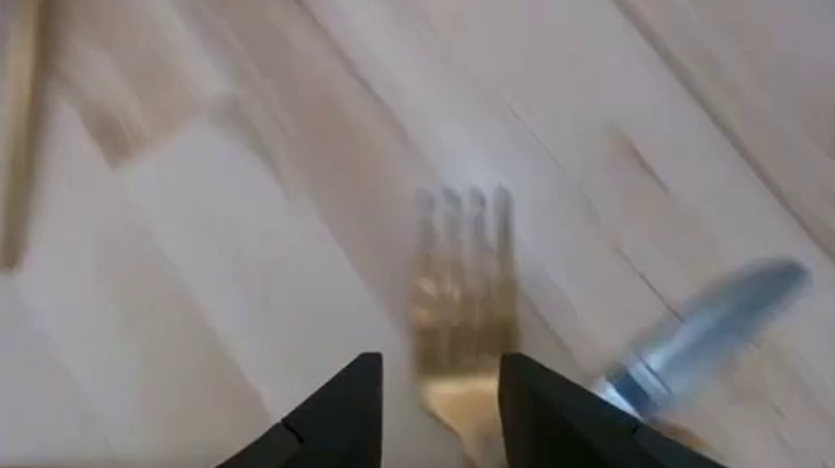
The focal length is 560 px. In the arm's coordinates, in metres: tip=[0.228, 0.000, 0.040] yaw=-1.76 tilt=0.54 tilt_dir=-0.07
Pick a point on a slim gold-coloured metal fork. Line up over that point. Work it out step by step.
Slim gold-coloured metal fork: pixel (460, 304)
Going straight down, the gripper lands at: (441, 376)
Gap right in the picture ≈ 0.006 m
Gap up in the picture ≈ 0.021 m
Picture right, in the arm's axes = (cos(yaw), sin(yaw)) = (cos(-1.76), sin(-1.76)) = (-0.188, -0.982)
Picture up, in the arm's axes = (-sin(yaw), cos(yaw)) = (0.982, -0.188)
Move = gap right × picture right + gap up × picture up = 0.006 × (-0.188, -0.982) + 0.021 × (0.982, -0.188) = (0.019, -0.010) m
Goal = tip + move = (0.228, 0.000) + (0.019, -0.010) = (0.247, -0.010) m
Distance to move = √(0.019² + (-0.010)²) = 0.021 m
Lined up to begin with (within 0.02 m)? 0.021 ≥ 0.02, so no
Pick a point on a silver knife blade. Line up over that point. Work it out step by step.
Silver knife blade: pixel (695, 334)
Going straight down, the gripper lands at: (441, 376)
Gap right in the picture ≈ 0.072 m
Gap up in the picture ≈ 0.012 m
Picture right, in the arm's axes = (cos(yaw), sin(yaw)) = (cos(-1.76), sin(-1.76)) = (-0.188, -0.982)
Picture up, in the arm's axes = (-sin(yaw), cos(yaw)) = (0.982, -0.188)
Move = gap right × picture right + gap up × picture up = 0.072 × (-0.188, -0.982) + 0.012 × (0.982, -0.188) = (-0.002, -0.073) m
Goal = tip + move = (0.228, 0.000) + (-0.002, -0.073) = (0.226, -0.073) m
Distance to move = √((-0.002)² + (-0.073)²) = 0.073 m
Lined up to begin with (within 0.02 m)? 0.073 ≥ 0.02, so no
